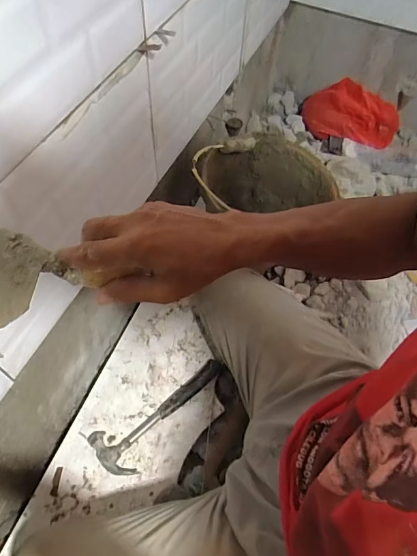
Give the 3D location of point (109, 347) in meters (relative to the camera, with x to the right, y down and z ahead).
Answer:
(-0.210, 0.147, 0.862)

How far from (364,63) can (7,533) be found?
152.4 cm

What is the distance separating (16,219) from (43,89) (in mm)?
133

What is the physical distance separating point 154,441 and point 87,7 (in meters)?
0.653

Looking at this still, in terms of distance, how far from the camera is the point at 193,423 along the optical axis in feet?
2.487

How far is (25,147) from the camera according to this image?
15.54 inches

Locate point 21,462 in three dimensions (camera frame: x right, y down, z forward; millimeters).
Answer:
(-306, 303, 665)

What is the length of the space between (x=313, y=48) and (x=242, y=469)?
1.273 metres

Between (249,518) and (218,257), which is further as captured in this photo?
(249,518)

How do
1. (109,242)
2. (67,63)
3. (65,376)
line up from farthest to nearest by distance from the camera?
(65,376) > (67,63) > (109,242)

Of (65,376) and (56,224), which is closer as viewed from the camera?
(56,224)

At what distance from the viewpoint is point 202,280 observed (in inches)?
13.86

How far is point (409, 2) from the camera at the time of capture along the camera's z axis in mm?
1054

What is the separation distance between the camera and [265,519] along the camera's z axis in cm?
47.6

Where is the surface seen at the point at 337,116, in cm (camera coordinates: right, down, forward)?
(40.3, -50.5, 126.7)

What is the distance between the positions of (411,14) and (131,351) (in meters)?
1.124

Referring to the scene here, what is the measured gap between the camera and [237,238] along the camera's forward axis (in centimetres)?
34.8

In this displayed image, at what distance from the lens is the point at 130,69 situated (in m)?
0.515

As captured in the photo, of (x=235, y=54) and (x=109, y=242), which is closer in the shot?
(x=109, y=242)

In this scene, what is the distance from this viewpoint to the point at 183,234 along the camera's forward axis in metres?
0.333

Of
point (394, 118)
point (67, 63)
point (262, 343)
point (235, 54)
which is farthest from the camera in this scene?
point (394, 118)

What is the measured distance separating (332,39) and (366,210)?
3.620ft

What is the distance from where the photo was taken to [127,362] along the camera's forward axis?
79.2cm
